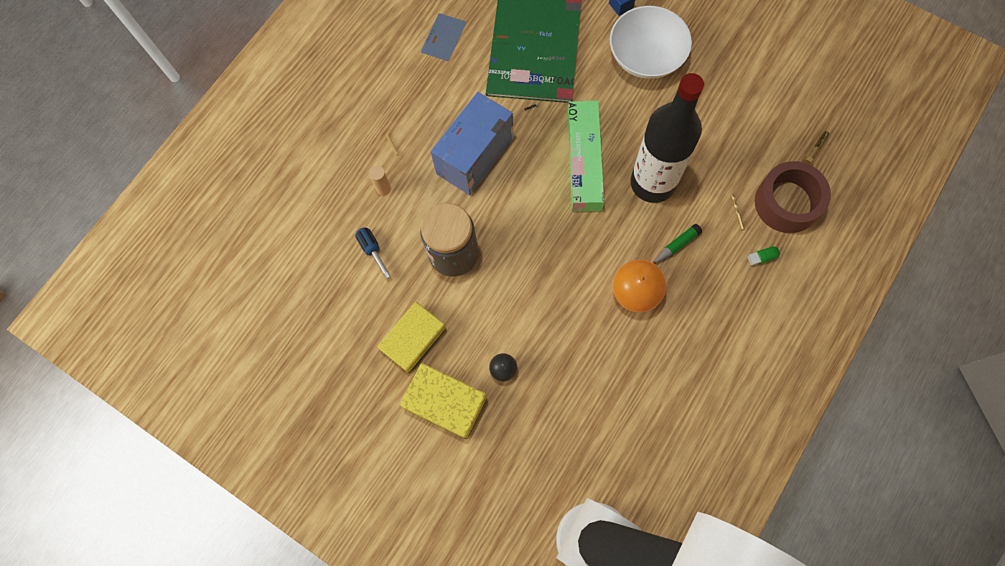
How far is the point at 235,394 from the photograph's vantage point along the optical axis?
45.71 inches

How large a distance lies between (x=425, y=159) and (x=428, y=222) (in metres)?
0.208

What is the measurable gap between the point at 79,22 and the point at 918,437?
8.130ft

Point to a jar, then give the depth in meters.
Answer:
[449, 239], 1.090 meters

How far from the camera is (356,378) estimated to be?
1.163 metres

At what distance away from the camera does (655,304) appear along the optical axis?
1132 mm

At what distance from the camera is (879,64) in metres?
1.292

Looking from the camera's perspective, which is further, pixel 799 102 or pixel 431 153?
pixel 799 102

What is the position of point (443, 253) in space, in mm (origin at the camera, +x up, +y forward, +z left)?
(44, 1101, 87)

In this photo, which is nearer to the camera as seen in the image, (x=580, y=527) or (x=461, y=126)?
(x=580, y=527)

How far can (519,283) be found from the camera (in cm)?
119.9

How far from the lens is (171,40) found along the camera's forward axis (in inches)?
83.49

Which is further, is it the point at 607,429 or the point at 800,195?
the point at 800,195

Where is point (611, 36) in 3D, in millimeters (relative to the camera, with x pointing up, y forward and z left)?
(416, 1269, -185)

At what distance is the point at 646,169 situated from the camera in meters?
1.140

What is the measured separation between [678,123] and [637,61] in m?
0.333

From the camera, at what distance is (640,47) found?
131.1cm

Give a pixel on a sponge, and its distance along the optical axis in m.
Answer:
[412, 337], 1.147 m

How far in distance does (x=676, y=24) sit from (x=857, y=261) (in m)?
0.496
